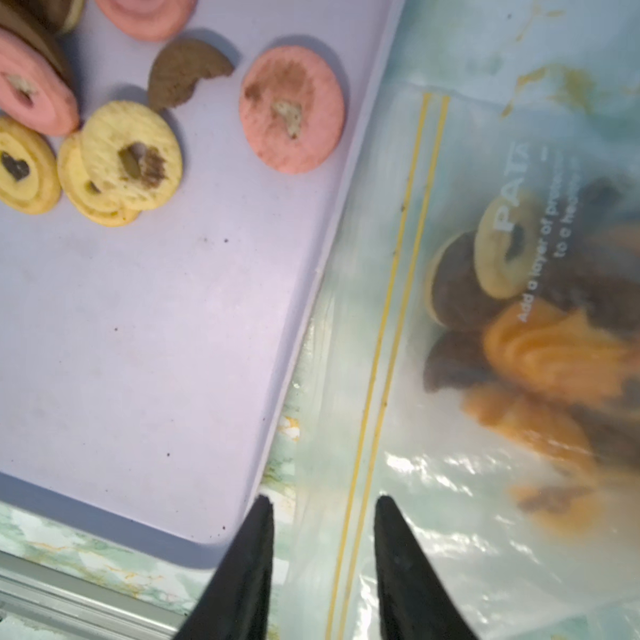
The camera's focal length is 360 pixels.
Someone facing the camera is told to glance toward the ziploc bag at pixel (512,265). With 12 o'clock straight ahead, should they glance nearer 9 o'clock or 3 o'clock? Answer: 9 o'clock.
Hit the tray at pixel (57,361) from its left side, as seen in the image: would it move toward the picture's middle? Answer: Yes.
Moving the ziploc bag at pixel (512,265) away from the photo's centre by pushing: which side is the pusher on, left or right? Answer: Left.
